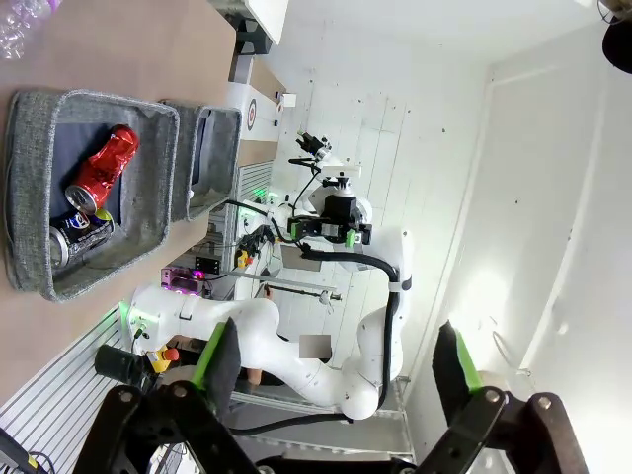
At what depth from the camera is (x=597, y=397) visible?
126.7 cm

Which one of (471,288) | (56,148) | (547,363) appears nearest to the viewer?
(56,148)

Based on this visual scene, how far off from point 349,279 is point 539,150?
223.6cm

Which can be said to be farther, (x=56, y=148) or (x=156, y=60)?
(x=156, y=60)

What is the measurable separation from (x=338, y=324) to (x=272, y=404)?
9.306 ft

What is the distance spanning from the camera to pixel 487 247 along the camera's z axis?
2993 millimetres

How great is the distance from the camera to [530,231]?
2.280m

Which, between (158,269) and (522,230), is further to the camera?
(522,230)

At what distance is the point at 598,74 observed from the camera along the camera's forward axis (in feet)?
4.962

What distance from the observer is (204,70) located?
736 millimetres

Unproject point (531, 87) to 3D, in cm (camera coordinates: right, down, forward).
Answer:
(170.6, -124.4, 235.7)

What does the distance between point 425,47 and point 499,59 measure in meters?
0.741

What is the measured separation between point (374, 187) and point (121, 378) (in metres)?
3.172

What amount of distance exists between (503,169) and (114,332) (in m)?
3.065

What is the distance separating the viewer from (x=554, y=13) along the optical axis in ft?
5.583

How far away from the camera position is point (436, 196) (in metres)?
3.543

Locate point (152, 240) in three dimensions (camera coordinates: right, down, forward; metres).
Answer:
(-0.272, -0.002, 0.541)

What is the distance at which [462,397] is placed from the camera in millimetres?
104

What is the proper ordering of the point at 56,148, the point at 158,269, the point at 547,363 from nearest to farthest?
1. the point at 56,148
2. the point at 158,269
3. the point at 547,363

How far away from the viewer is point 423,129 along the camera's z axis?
334.6cm

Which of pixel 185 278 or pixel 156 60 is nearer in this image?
pixel 156 60

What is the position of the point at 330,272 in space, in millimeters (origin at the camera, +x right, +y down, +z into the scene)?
(105, 313, 3696)

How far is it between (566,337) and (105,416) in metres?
2.234
